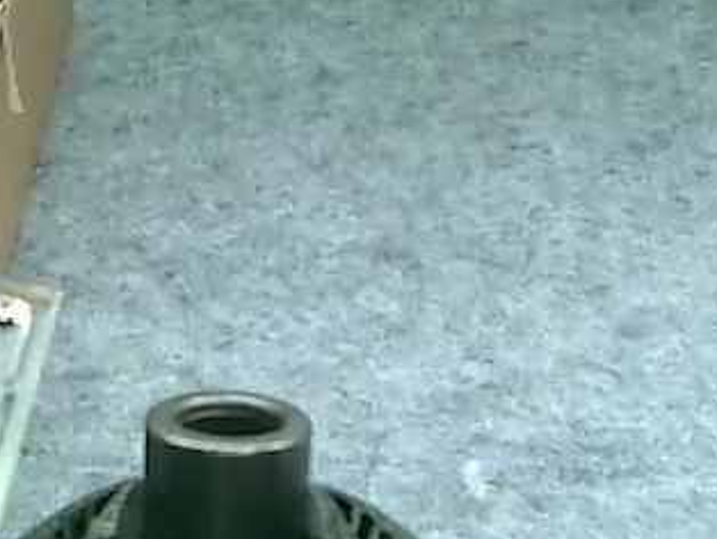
Question: What's the camera depth reading for pixel (357, 227)?
Answer: 26.4cm.

Question: How far into the scene is pixel (151, 19), counting from the camera?
Answer: 31.3cm.

Question: From the camera's point of view, is pixel (304, 195) more than 56cm away? Answer yes or no.
Answer: No.

